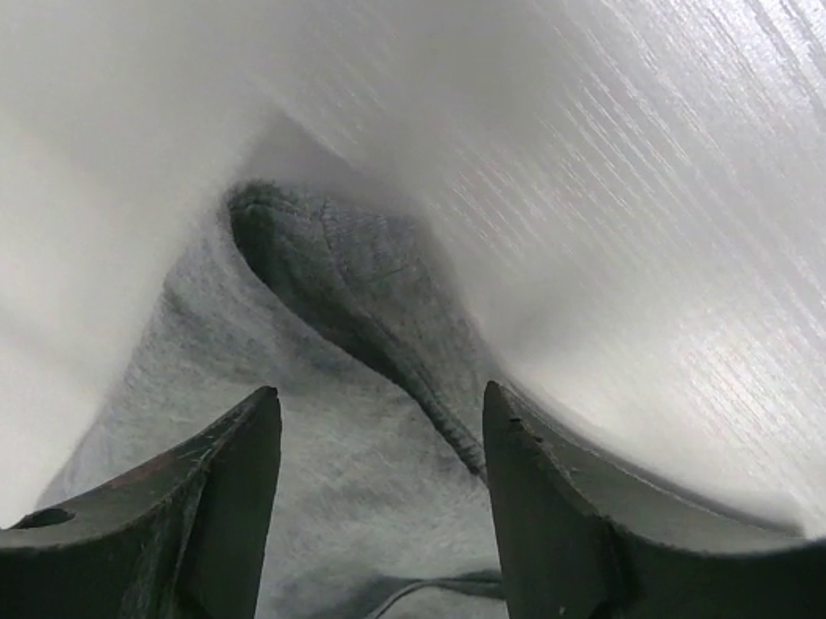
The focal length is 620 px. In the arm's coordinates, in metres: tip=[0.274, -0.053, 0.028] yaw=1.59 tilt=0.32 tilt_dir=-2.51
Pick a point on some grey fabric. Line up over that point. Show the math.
Grey fabric: at (309, 295)
Spot straight below the gripper: (393, 368)
Offset right in the image ≈ -0.021 m
Offset up in the image ≈ 0.019 m
Image right, in the arm's axes = (cos(yaw), sin(yaw)) = (cos(1.59), sin(1.59)) = (-0.019, 1.000)
Image up, in the arm's axes = (-sin(yaw), cos(yaw)) = (-1.000, -0.019)
Move = offset right × image right + offset up × image up = -0.021 × (-0.019, 1.000) + 0.019 × (-1.000, -0.019) = (-0.019, -0.021) m
Target = tip + move = (0.274, -0.053) + (-0.019, -0.021) = (0.255, -0.074) m
Length of the move = √((-0.019)² + (-0.021)²) = 0.028 m
Lined up already (within 0.02 m)? 0.028 ≥ 0.02, so no
